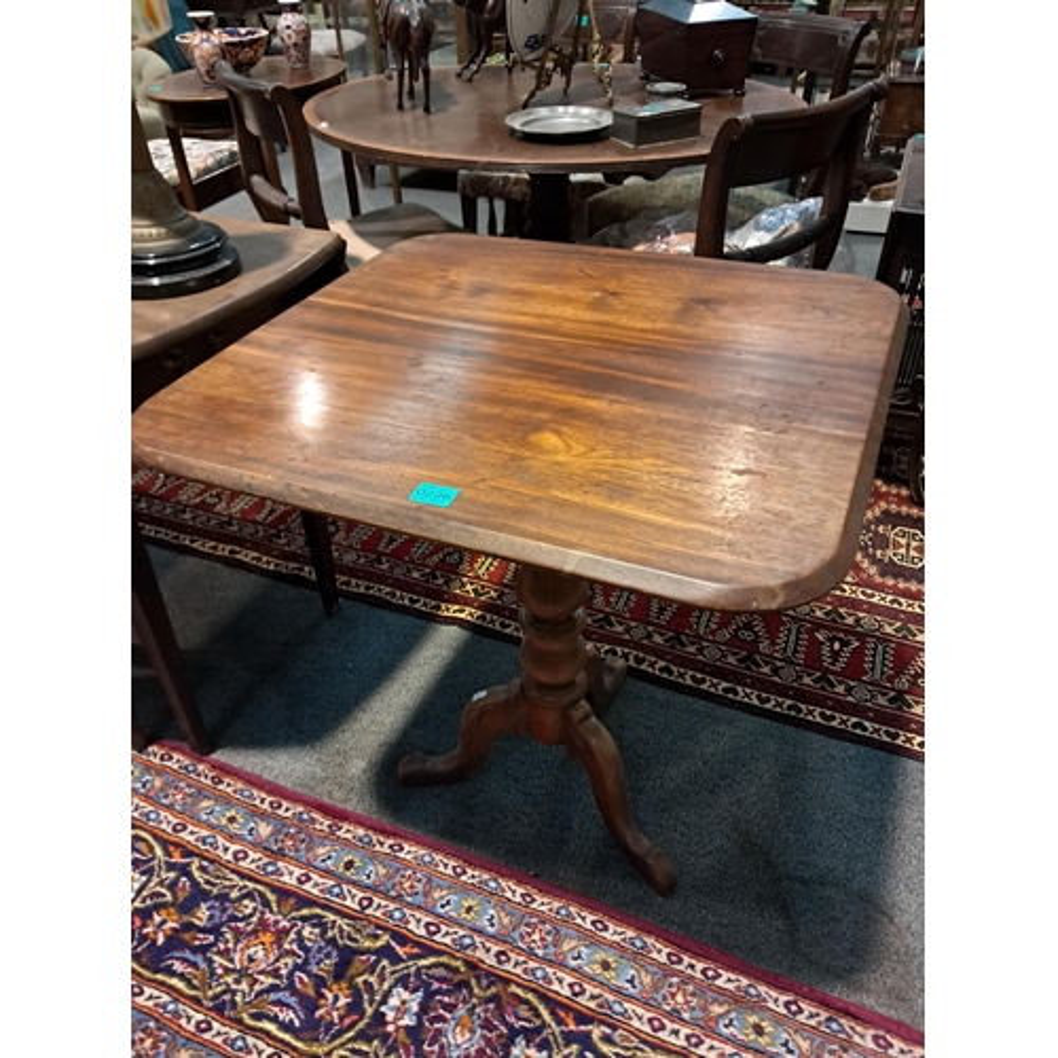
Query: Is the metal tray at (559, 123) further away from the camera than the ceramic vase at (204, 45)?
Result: no
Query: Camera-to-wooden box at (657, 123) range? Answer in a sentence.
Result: It's 2.76 m away.
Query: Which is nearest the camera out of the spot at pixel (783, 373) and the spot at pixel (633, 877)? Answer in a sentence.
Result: That's the spot at pixel (783, 373).
